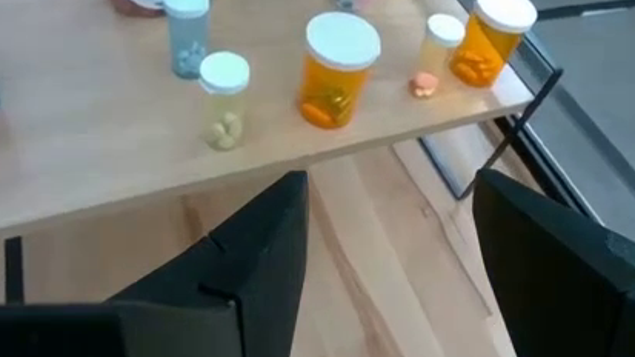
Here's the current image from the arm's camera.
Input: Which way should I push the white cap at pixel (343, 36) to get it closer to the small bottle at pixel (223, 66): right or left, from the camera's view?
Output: Left.
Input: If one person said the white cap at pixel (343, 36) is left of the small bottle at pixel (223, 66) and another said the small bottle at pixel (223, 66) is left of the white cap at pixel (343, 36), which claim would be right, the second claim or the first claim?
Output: The second claim.
